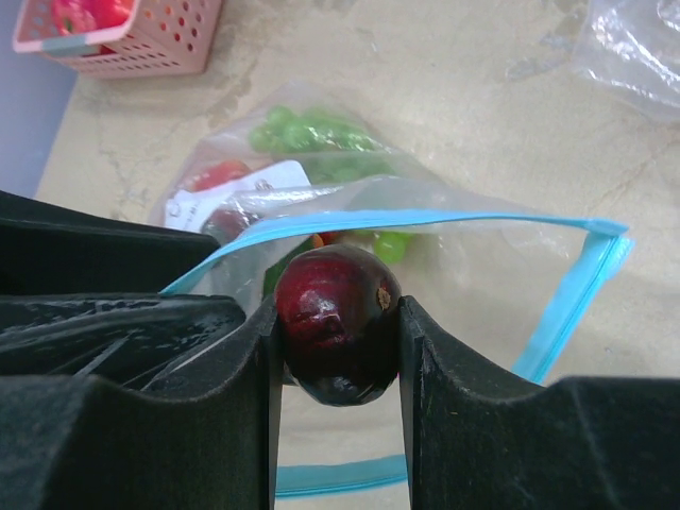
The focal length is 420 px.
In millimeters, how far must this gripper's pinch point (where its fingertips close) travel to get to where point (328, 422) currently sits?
168

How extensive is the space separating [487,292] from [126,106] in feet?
1.435

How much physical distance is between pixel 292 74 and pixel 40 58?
0.386m

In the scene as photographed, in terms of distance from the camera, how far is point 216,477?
0.231 feet

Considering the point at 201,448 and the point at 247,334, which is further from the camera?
the point at 247,334

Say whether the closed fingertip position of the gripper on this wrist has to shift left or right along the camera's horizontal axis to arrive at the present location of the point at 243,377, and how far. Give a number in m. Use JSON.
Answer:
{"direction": "left", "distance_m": 0.020}

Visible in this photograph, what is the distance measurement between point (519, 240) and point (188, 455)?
0.229 m

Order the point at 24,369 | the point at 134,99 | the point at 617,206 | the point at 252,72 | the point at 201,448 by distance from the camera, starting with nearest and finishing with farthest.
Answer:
the point at 201,448
the point at 24,369
the point at 617,206
the point at 252,72
the point at 134,99

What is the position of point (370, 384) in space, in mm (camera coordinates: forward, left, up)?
(123, -7, -36)

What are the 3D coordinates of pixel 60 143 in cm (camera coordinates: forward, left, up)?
(52.2, 36.4, 14.8)

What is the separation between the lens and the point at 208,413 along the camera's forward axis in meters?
0.066

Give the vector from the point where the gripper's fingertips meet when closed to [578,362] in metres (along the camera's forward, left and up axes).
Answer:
(0.073, -0.126, -0.039)

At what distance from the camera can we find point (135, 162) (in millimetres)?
440

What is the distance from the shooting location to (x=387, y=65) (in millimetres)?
309

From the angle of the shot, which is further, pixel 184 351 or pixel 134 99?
pixel 134 99

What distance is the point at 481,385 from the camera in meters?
0.074

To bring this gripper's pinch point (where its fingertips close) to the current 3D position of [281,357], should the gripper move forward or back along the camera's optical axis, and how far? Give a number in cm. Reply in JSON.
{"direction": "back", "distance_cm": 1.9}

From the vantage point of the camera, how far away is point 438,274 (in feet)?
0.875

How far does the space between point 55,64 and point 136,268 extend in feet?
1.780

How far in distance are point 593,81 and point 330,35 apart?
201 millimetres

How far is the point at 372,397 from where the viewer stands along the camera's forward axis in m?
0.128

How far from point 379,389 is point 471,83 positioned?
0.749ft

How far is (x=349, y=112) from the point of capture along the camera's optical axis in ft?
1.046

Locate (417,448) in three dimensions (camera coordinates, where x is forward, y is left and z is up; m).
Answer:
(0.108, -0.018, -0.049)

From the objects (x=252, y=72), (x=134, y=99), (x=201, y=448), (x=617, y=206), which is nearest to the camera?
(x=201, y=448)

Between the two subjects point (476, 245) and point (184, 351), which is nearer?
point (184, 351)

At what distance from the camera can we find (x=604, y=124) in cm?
23.4
